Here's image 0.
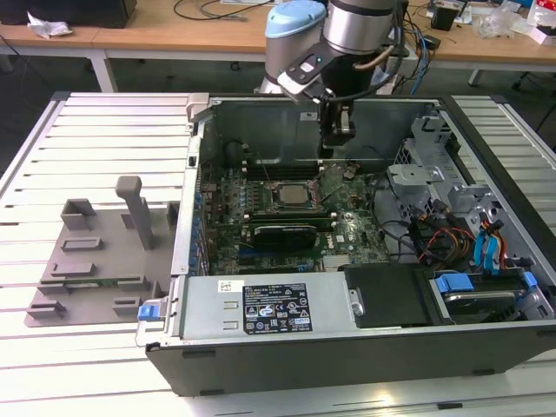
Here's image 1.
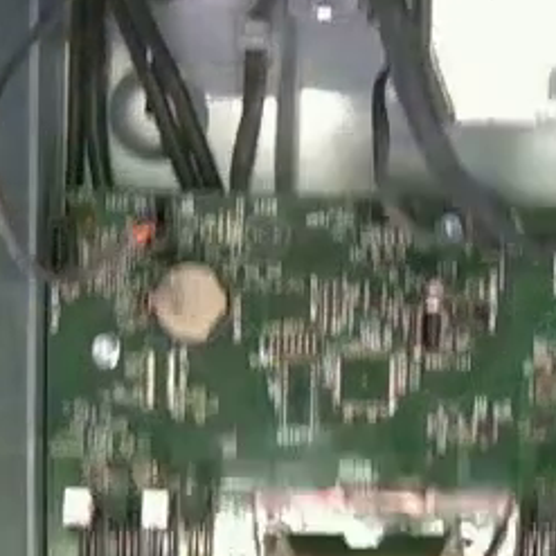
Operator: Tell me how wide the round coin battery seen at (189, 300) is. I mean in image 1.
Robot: 20 millimetres
